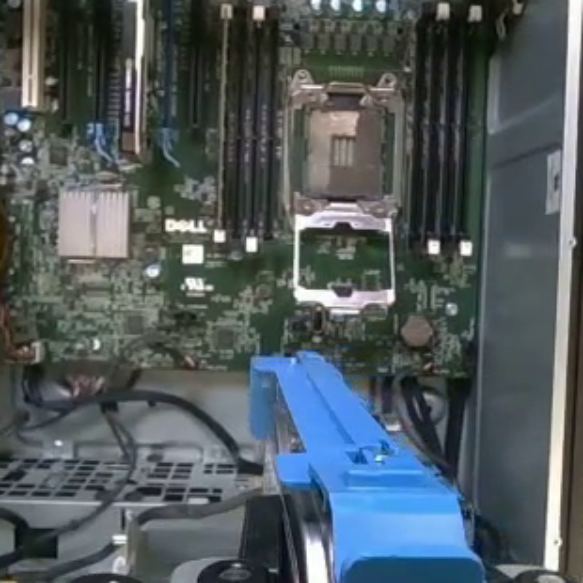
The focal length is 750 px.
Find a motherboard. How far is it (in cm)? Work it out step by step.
Pixel: (241, 106)
Edges: (0, 142), (480, 142)
Apparent span = 480 - 0 = 480 px
Real span ~ 31.1 cm
Distance = focal length * real span / apparent span = 750 * 31.1 / 480 = 48.6 cm
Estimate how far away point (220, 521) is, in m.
0.393
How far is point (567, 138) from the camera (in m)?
0.340
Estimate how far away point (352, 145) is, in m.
0.485
